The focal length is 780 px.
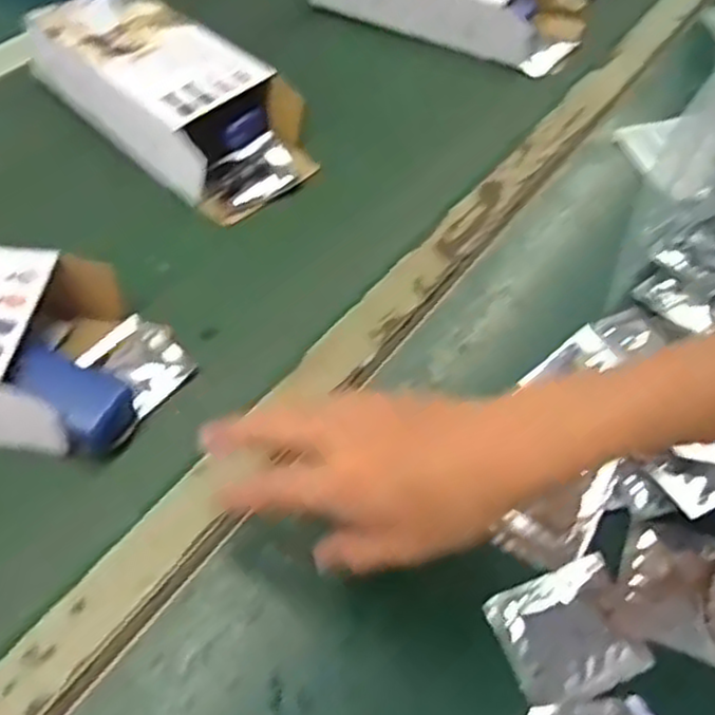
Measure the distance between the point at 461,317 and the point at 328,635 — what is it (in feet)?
0.732

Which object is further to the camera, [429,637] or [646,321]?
[646,321]

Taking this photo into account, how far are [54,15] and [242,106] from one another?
176 millimetres

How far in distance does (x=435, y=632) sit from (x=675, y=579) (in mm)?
138

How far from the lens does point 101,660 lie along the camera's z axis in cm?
40.8

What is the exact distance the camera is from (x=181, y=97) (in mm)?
596

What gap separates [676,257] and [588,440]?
0.263 metres

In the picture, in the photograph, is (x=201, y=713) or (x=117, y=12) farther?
(x=117, y=12)

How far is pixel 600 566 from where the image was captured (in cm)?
42.6

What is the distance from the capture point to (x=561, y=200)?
23.30 inches

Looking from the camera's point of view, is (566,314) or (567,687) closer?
(567,687)

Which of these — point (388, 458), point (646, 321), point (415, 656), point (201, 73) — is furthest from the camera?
point (201, 73)

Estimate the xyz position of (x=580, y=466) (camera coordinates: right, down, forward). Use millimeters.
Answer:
(99, 48, 339)

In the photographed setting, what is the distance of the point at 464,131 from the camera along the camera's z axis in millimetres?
723

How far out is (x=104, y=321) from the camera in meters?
0.531

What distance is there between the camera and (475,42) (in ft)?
2.345

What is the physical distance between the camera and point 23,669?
0.408 meters

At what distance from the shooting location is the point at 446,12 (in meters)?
0.701

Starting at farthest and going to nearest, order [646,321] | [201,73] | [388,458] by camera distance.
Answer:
[201,73]
[646,321]
[388,458]

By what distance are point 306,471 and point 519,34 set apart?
49.1 centimetres

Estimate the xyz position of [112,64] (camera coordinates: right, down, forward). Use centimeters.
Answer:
(-19.0, -22.9, 61.4)

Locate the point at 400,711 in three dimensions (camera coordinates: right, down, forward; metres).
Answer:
(0.022, 0.171, 0.387)

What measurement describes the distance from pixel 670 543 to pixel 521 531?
3.40 inches
